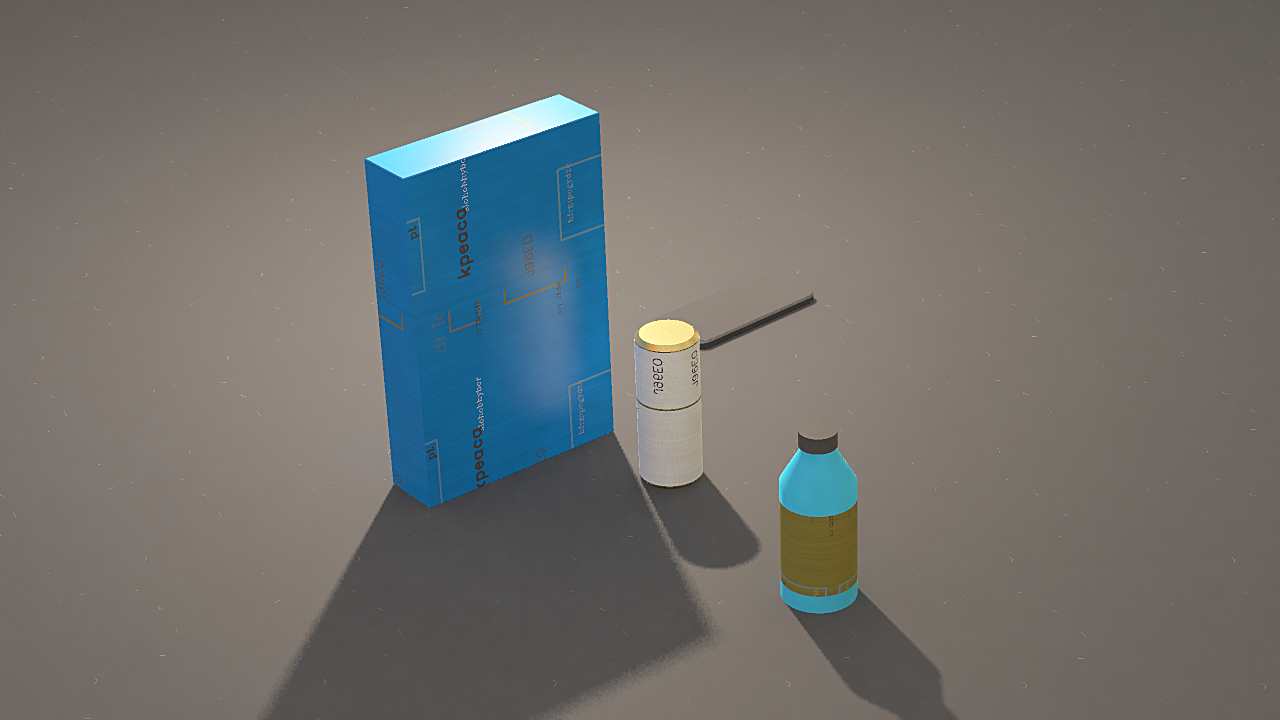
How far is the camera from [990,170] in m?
2.826

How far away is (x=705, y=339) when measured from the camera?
250.0 cm

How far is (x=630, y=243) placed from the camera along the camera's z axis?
2.703m

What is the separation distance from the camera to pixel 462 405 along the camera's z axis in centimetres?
225.1

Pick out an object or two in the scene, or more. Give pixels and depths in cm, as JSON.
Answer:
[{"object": "box", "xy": [492, 296], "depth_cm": 223.1}, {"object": "phone", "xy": [740, 307], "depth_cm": 255.4}]

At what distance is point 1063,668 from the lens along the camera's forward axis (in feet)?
6.674

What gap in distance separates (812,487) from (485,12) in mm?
1354

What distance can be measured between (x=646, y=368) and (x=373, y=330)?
1.352 ft

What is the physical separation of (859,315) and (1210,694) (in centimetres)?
65.4

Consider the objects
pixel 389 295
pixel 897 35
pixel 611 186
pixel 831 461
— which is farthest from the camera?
pixel 897 35

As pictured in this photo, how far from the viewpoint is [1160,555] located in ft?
7.108

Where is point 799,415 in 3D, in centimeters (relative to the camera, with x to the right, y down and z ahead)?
(13.8, 4.8, 238.6)

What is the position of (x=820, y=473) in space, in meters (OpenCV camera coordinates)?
(0.135, 0.085, 2.065)

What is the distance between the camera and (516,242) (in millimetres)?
2227

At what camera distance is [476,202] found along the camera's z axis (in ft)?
7.170

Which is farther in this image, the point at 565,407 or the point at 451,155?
the point at 565,407

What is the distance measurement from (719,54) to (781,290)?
0.622 metres

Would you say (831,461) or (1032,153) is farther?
(1032,153)
